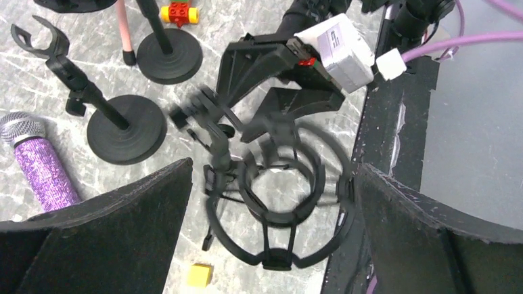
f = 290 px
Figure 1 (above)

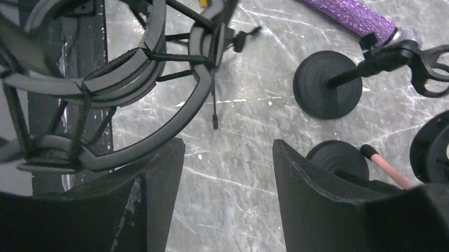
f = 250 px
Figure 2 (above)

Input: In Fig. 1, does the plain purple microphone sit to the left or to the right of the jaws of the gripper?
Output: left
